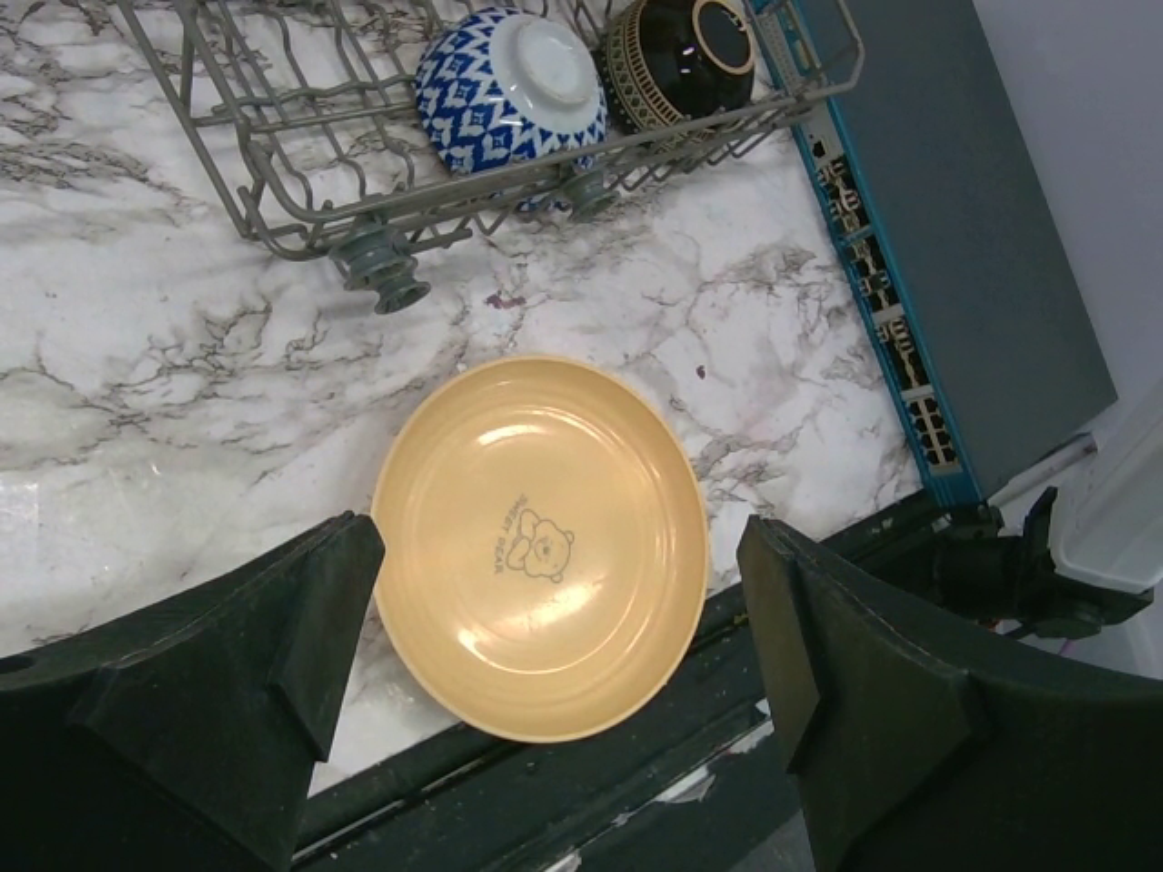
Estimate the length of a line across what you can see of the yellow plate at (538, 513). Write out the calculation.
Actual size ~ 19.6 cm
Edge pixels: (540, 358), (540, 740)
Size in pixels = 740 - 358 = 382 px
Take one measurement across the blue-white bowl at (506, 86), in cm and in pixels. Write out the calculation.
Actual size ~ 9.9 cm
Edge pixels: (419, 105), (592, 64)
Size in pixels = sqrt((592 - 419)**2 + (105 - 64)**2) = 178 px
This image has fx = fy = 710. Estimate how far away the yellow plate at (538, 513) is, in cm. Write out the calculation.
Distance from the camera = focal length * actual size / size in pixels = 710 * 19.6 / 382 = 36.4 cm
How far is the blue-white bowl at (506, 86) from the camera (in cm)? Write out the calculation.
Distance from the camera = focal length * actual size / size in pixels = 710 * 9.9 / 178 = 39.5 cm
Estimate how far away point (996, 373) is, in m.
0.597
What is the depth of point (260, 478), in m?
0.329
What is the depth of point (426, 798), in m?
0.344
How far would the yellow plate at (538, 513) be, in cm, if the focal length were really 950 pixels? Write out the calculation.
Distance from the camera = focal length * actual size / size in pixels = 950 * 19.6 / 382 = 48.7 cm
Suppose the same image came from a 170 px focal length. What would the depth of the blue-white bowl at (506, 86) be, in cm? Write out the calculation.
Distance from the camera = focal length * actual size / size in pixels = 170 * 9.9 / 178 = 9.5 cm
